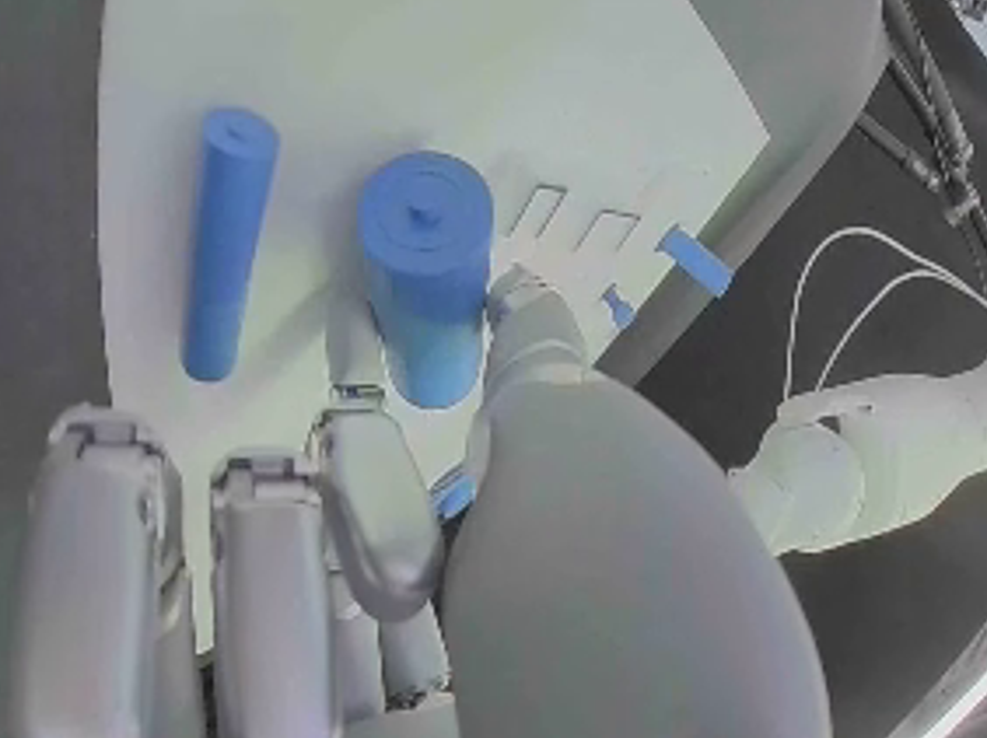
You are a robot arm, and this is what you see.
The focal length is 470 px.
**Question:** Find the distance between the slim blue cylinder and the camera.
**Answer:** 7.6 cm

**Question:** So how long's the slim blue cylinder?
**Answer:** 4.7 cm

